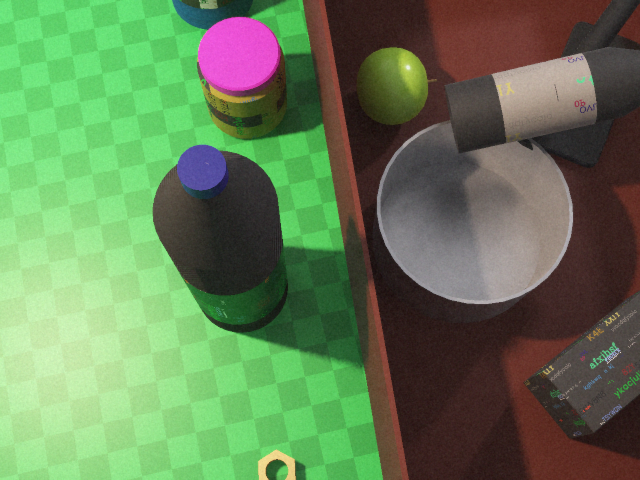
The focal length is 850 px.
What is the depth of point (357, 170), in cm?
85.1
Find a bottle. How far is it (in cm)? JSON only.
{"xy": [224, 236], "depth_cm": 56.2}
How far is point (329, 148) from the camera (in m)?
0.832
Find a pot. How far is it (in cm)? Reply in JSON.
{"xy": [476, 215], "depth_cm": 83.4}
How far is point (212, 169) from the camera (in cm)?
52.0
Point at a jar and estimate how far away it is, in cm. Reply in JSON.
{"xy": [243, 77], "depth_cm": 76.4}
